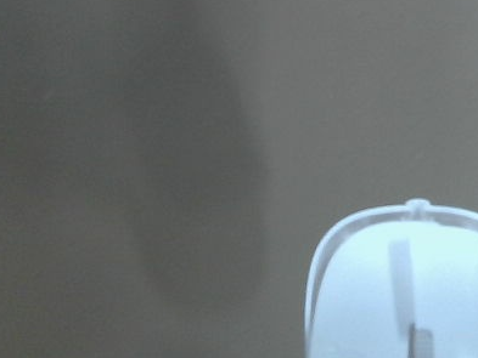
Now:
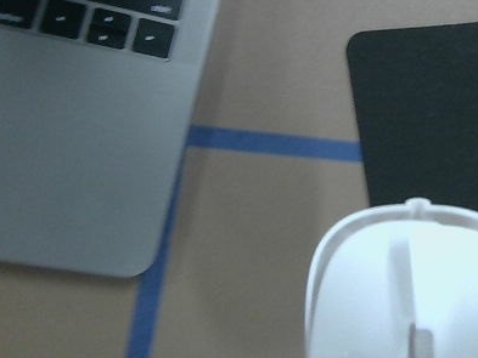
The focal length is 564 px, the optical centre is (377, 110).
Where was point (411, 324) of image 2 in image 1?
moved
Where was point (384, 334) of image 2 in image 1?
moved
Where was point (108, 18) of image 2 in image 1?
out of view
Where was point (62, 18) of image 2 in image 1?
out of view
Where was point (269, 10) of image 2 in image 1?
out of view
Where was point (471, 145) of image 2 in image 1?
out of view
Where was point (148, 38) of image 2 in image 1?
out of view
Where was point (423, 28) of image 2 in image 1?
out of view
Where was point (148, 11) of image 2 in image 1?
out of view
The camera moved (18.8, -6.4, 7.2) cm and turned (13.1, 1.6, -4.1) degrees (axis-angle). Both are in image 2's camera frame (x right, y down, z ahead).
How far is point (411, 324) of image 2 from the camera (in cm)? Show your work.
Match in image 1: it moved, so can't triangulate
Estimated depth ≈ 14.5 cm
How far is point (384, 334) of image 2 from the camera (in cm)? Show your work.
Match in image 1: it moved, so can't triangulate
Estimated depth ≈ 14.5 cm
